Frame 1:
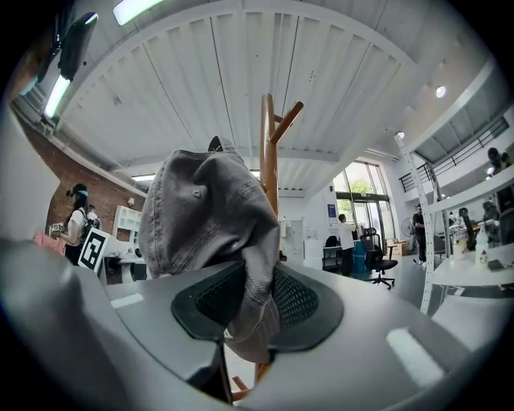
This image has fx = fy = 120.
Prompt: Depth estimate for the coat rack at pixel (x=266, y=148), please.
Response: 0.21 meters

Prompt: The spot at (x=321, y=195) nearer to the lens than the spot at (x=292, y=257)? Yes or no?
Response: no

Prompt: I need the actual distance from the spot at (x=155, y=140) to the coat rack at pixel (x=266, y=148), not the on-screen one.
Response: 2.68 meters

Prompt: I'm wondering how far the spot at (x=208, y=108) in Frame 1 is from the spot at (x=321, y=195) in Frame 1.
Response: 3.95 meters

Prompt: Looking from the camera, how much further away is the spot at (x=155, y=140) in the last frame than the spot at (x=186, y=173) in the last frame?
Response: 1.60 meters

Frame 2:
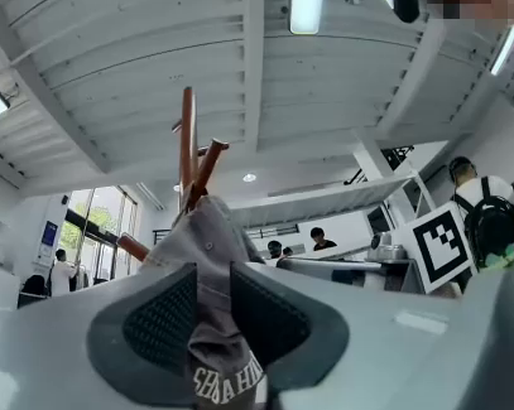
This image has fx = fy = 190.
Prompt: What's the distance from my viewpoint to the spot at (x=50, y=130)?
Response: 1.27 meters

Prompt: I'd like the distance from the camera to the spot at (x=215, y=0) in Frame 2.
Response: 0.84 meters

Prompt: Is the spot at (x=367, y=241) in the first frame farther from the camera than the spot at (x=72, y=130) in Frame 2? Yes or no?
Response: yes

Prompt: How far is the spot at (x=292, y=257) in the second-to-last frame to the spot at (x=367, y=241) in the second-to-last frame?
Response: 1.82 meters

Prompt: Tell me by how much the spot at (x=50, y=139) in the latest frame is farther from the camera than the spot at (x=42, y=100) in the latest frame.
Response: 0.54 meters

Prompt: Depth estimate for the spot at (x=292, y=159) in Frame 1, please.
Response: 2.05 meters

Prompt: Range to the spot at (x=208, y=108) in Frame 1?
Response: 1.31 meters

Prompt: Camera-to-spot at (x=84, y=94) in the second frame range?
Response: 1.10 meters

